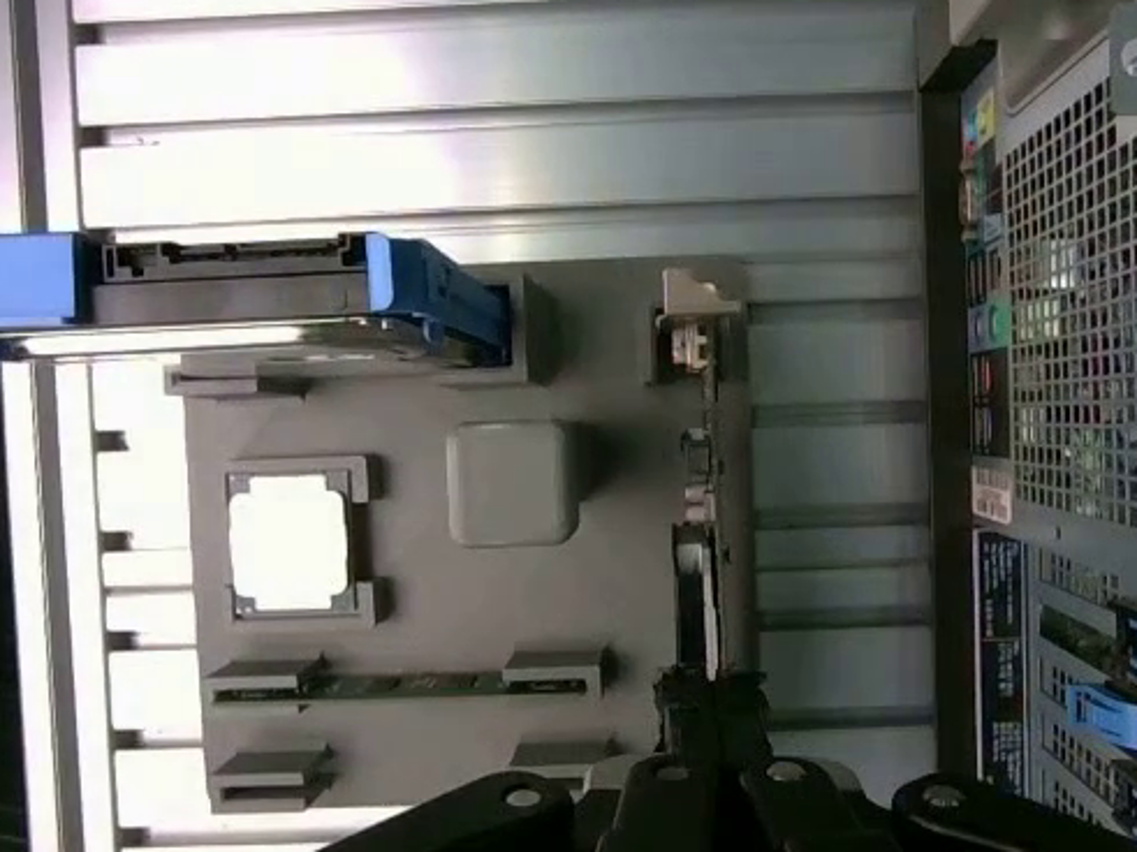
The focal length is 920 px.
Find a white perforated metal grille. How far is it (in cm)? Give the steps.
Location: (1075, 197)
Edges: (1072, 103), (1083, 515)
Size in the image = √((1083 − 1072)² + (515 − 103)²) = 412 px
Real size ≈ 11.1 cm
Distance from the camera = focal length × real size ÷ size in the image = 920 × 11.1 ÷ 412 = 24.8 cm
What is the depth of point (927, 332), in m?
0.337
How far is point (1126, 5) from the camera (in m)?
0.196
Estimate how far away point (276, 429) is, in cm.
35.1
